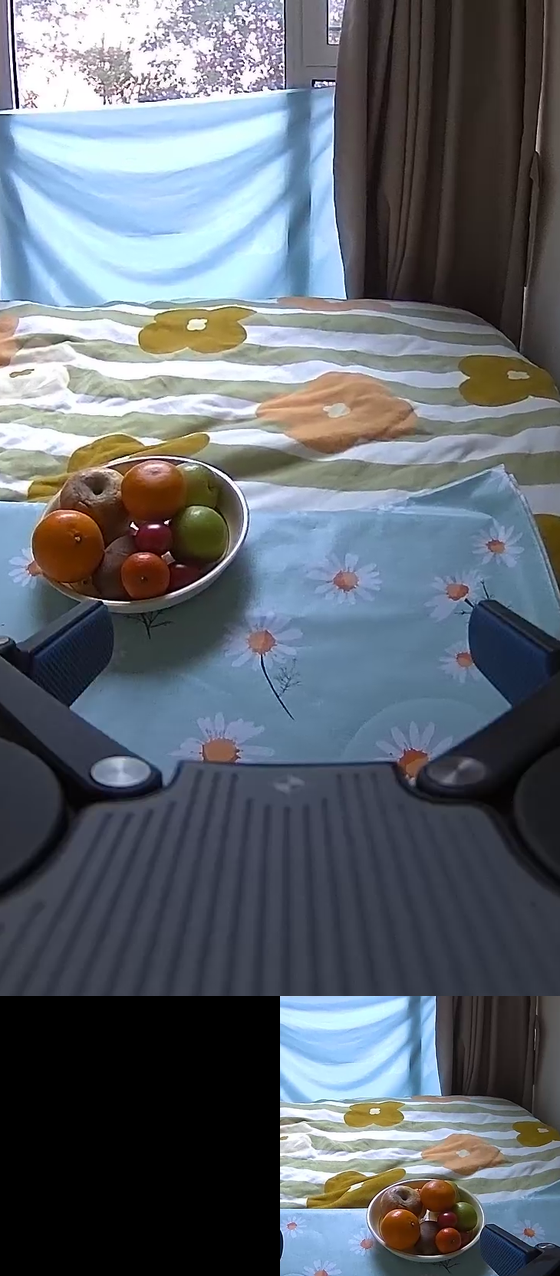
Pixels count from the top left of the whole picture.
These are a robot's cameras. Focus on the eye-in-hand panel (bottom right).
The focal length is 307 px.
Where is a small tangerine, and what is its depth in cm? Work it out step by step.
Pixel: (447, 1239)
Endpoints: (435, 1244), (460, 1236)
Apparent span = √((460 − 435)² + (1244 − 1236)²) = 26 px
Physical span ≈ 3.9 cm
Depth = focal length × physical span / apparent span = 307 × 3.9 / 26 = 46.0 cm
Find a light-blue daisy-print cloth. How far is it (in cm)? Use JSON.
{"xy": [335, 1268], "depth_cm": 45.2}
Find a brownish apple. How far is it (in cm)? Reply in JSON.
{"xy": [399, 1199], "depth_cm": 48.8}
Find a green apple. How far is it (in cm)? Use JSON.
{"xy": [465, 1216], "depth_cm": 47.1}
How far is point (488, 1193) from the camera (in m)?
0.87
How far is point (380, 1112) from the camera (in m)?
1.34
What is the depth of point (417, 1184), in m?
0.58
